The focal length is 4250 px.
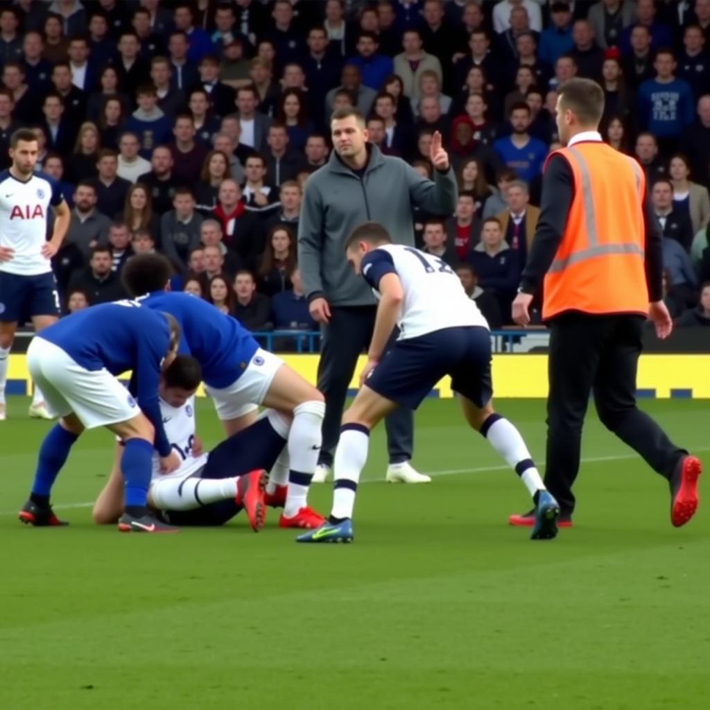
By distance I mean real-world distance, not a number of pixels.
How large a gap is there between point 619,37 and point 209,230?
6.83 meters

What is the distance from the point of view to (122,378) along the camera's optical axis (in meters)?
43.2

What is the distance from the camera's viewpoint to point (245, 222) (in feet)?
150

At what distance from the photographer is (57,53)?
53156 millimetres

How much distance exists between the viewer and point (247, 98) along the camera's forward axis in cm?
4897

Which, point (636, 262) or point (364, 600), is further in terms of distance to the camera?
point (636, 262)

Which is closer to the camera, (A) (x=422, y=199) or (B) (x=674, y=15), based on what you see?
(A) (x=422, y=199)

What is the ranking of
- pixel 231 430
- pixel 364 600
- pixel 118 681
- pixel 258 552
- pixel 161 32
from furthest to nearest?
pixel 161 32 → pixel 231 430 → pixel 258 552 → pixel 364 600 → pixel 118 681

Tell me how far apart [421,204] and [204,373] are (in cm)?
421

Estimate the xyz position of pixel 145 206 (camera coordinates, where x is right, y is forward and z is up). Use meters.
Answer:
(-2.30, 46.56, 1.62)

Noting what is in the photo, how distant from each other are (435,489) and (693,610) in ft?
32.6

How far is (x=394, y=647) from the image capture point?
13375 mm

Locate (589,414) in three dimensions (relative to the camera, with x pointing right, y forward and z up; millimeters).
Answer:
(2098, 38062, -531)

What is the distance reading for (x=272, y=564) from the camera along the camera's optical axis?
1756 centimetres

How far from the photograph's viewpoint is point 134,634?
1396 cm

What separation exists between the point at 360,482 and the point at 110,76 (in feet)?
85.6

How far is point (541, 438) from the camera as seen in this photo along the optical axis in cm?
3259

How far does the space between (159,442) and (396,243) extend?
5249mm

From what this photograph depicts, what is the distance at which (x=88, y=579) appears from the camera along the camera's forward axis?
54.5 ft

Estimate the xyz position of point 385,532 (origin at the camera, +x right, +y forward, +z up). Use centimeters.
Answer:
(15, 2003, -84)

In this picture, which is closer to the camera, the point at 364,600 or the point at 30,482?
the point at 364,600

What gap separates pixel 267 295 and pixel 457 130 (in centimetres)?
313

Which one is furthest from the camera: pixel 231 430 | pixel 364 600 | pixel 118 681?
pixel 231 430
